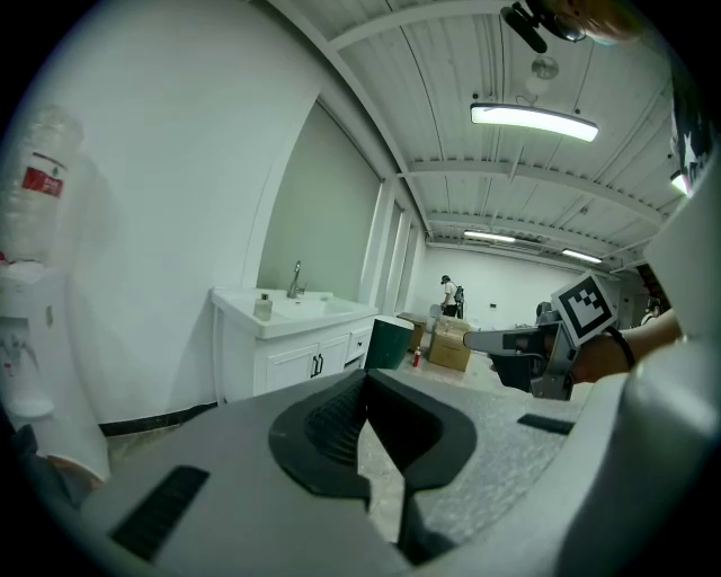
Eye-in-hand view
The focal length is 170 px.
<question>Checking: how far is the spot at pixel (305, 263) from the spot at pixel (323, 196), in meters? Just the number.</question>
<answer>0.7</answer>
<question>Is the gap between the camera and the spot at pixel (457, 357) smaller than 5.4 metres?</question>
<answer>yes</answer>
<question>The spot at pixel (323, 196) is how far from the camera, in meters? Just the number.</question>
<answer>1.5</answer>
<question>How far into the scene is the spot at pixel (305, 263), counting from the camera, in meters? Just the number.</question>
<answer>1.5</answer>
